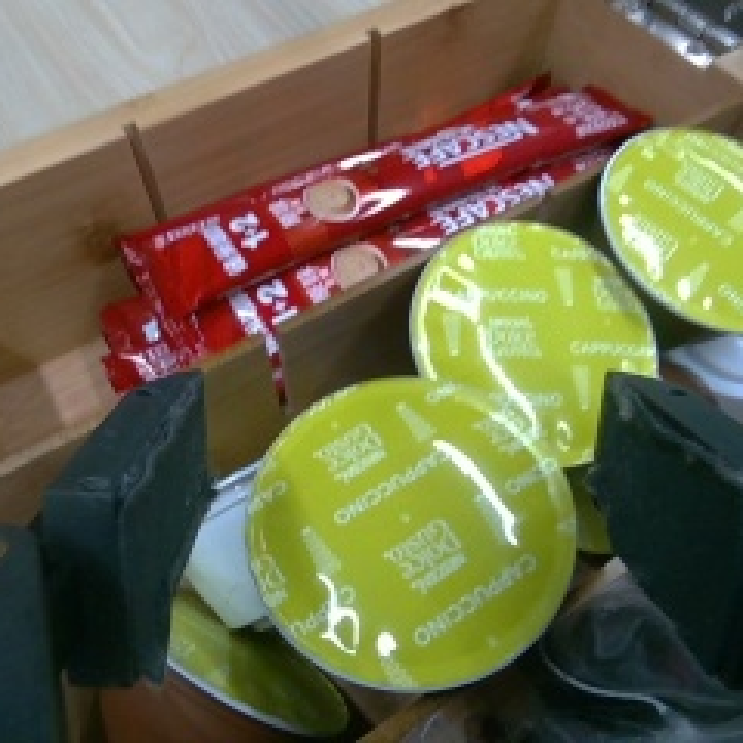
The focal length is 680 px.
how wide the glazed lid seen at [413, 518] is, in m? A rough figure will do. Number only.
0.05
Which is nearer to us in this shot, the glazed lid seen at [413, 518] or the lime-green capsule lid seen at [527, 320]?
glazed lid
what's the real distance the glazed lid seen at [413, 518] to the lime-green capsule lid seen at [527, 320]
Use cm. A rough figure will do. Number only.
5
